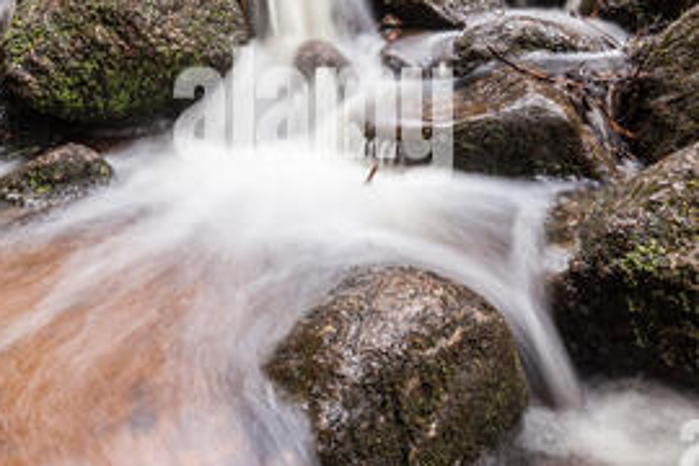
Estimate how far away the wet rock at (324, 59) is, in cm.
455.5
